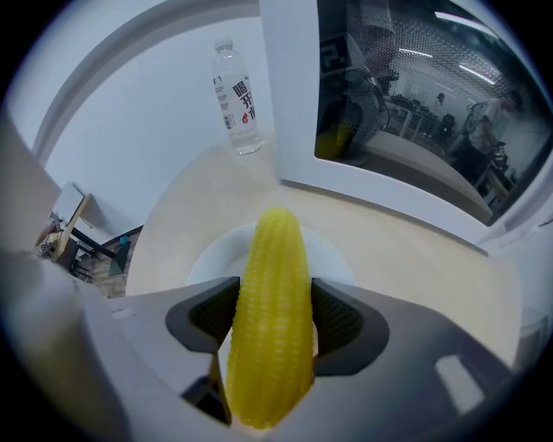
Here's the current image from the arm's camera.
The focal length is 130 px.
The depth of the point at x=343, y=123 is 0.095 m.
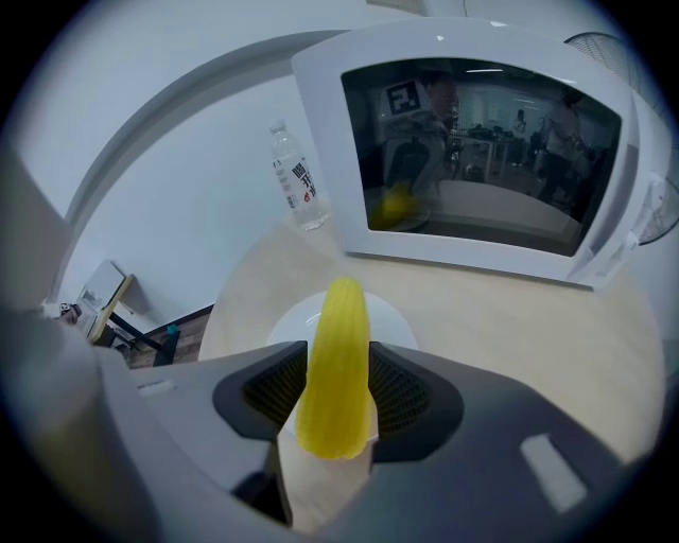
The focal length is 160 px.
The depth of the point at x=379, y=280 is 0.211 m.
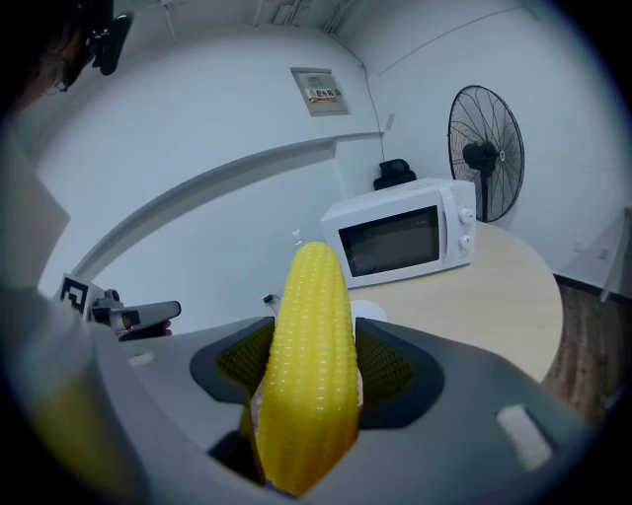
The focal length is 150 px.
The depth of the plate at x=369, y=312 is 0.365 m.
